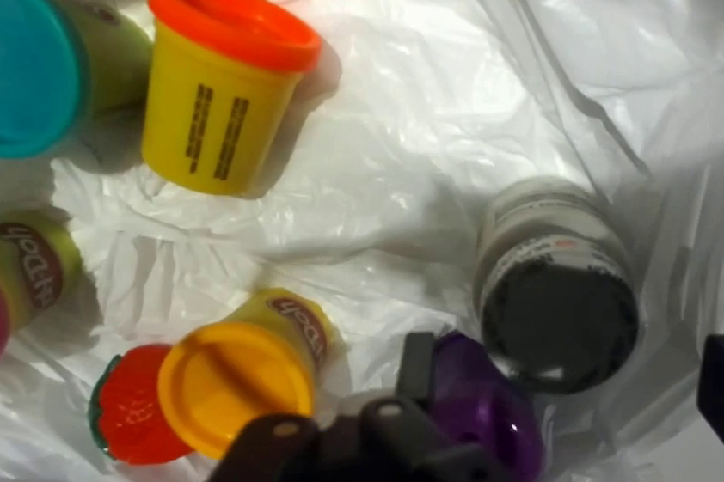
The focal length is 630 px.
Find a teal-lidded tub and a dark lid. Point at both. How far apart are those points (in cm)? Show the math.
Teal-lidded tub: at (5, 68), depth ≈ 17.5 cm
Dark lid: at (559, 326), depth ≈ 15.6 cm
Offset in the image plane ≈ 16.6 cm
Depth offset = 17.5 - 15.6 = 1.9 cm
Total distance = √(offset in the image plane² + depth offset²) = √(16.6² + 1.9²) = 16.7 cm
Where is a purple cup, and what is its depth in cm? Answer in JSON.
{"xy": [494, 412], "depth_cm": 19.5}
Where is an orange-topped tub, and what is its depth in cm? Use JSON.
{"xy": [236, 386], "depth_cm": 20.6}
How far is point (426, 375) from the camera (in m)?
0.135
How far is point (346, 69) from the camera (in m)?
0.213
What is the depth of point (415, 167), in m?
0.220
